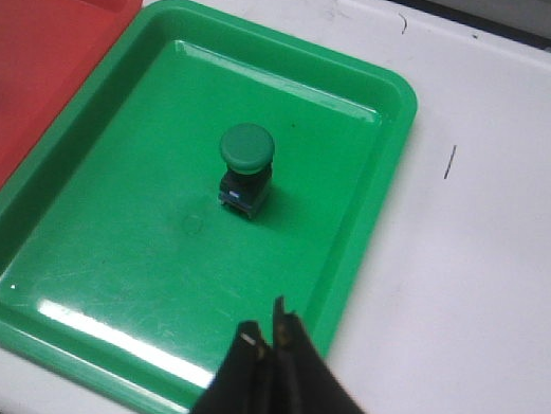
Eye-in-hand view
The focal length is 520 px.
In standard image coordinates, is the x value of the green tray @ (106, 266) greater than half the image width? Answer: no
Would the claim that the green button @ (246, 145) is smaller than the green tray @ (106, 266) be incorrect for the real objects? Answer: no
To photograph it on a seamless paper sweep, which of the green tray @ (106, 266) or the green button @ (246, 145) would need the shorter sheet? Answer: the green button
